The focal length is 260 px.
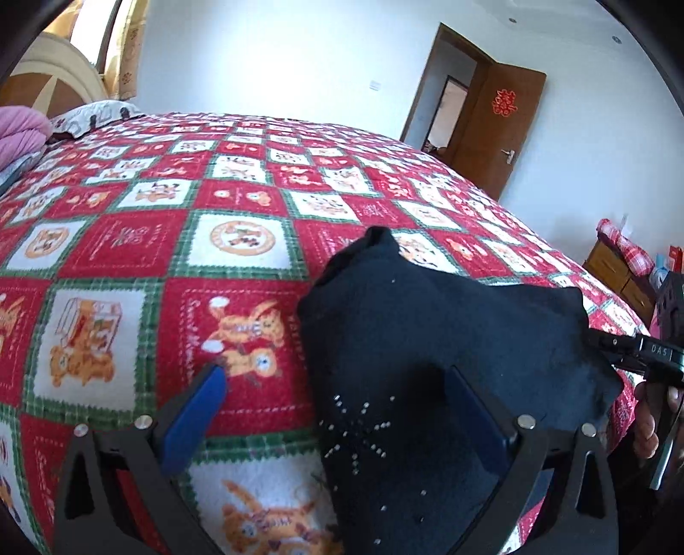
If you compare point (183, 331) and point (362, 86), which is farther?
point (362, 86)

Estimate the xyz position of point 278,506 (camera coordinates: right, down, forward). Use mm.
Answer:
(-23, 87, 77)

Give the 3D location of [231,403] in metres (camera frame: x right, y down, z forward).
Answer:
(-0.046, 0.050, 0.102)

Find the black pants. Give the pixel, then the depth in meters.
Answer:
(426, 355), 0.113 meters

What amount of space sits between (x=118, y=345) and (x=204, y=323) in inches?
2.02

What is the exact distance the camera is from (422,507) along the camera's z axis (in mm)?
71

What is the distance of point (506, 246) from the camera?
0.36m

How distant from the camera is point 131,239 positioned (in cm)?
15.3

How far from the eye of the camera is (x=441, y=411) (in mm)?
96

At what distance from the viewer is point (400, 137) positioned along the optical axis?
2.23m

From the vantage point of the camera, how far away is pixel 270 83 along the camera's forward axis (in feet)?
5.14

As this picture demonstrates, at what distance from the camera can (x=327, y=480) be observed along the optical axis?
8.8 centimetres

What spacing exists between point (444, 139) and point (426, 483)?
4792 mm

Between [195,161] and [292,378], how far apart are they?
36.8 cm

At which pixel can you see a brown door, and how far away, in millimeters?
(499,127), 1866 millimeters

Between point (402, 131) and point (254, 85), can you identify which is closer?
point (254, 85)

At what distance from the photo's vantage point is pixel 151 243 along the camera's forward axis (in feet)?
0.51

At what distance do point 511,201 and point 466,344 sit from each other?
8.727 feet

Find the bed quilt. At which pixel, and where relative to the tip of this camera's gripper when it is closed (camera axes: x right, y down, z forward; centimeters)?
(171, 240), offset (-12.0, -7.3, 3.4)

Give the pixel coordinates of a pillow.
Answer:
(92,115)

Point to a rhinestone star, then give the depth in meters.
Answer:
(356, 431), 0.092 meters
